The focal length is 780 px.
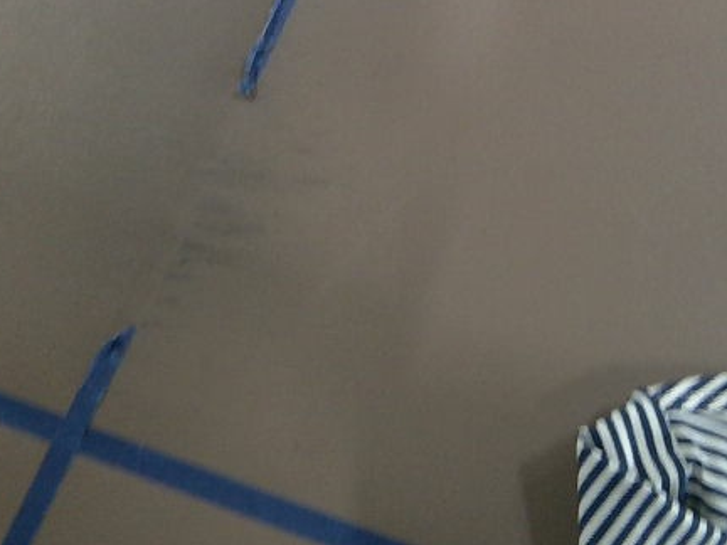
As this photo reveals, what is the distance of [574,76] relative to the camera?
332 mm

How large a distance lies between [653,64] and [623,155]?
48 mm

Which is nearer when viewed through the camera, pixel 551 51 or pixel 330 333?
pixel 330 333

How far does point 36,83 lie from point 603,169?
242 mm

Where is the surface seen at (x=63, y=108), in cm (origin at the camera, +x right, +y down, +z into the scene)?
(-12.5, -6.9, 33.9)

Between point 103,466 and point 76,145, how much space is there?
13.1 cm

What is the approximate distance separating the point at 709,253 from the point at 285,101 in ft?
0.61

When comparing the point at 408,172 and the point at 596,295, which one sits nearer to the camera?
the point at 596,295

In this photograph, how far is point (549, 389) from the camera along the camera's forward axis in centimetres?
29.1

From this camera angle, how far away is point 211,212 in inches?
12.62

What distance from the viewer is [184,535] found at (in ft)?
0.92

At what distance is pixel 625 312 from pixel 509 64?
11.9 cm

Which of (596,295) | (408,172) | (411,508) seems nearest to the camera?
(411,508)

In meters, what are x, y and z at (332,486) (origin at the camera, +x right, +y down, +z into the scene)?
(-0.011, 0.077, 0.284)

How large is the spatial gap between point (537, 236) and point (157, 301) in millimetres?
151

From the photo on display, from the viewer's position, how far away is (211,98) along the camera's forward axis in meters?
0.34

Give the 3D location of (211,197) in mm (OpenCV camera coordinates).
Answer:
(-61, -30, 322)

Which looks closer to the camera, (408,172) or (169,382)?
(169,382)

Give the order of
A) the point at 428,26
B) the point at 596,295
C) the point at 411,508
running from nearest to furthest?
the point at 411,508 → the point at 596,295 → the point at 428,26

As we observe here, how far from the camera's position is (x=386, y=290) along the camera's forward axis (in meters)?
0.31

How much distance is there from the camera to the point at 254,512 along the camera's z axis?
283mm

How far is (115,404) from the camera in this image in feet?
0.98

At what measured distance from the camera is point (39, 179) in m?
0.33
